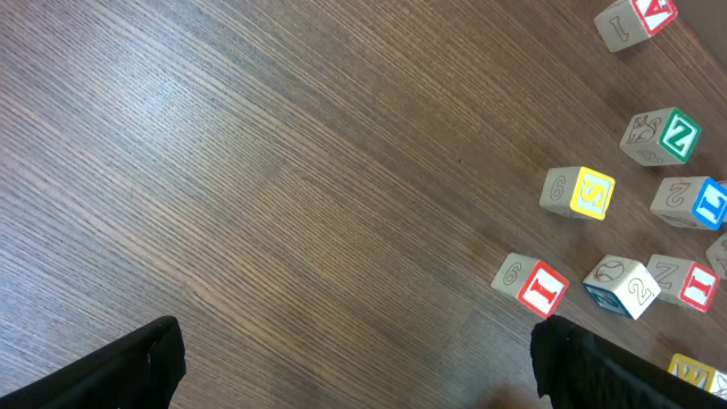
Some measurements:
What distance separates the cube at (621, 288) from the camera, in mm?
252 mm
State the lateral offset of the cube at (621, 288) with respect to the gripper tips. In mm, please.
right: 178 mm
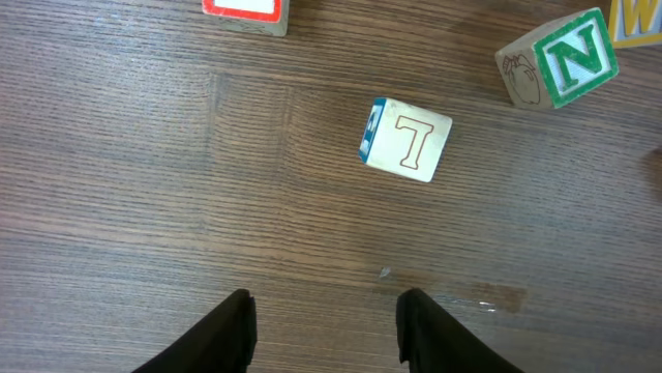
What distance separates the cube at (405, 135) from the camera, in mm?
143 mm
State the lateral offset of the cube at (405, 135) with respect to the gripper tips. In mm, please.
right: 32 mm
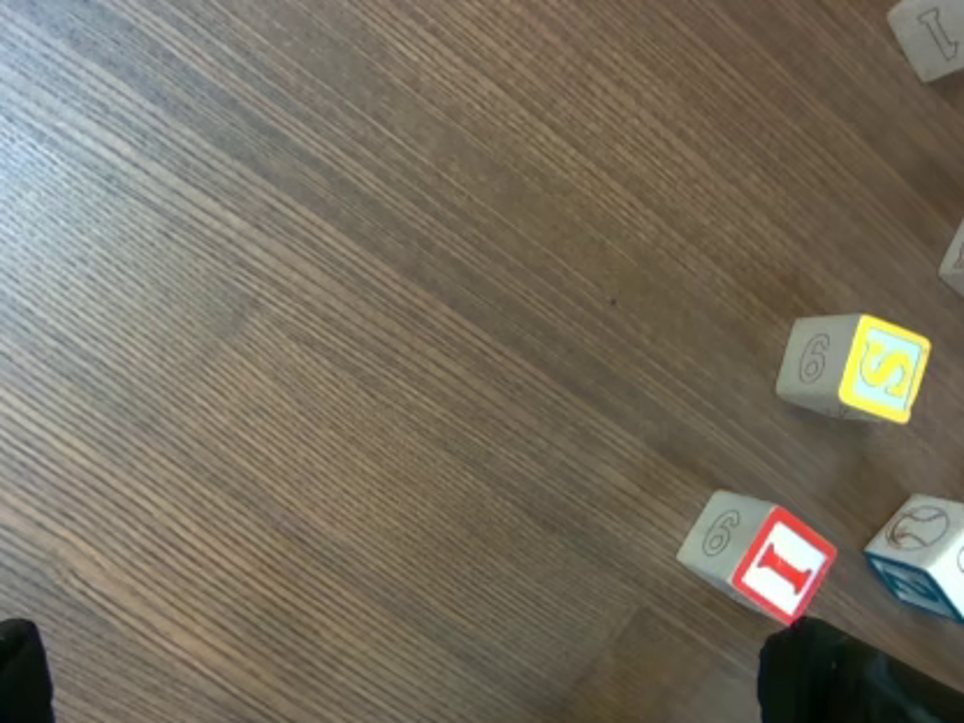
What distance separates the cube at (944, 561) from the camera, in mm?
252 mm
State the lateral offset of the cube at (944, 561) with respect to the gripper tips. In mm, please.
right: 178 mm
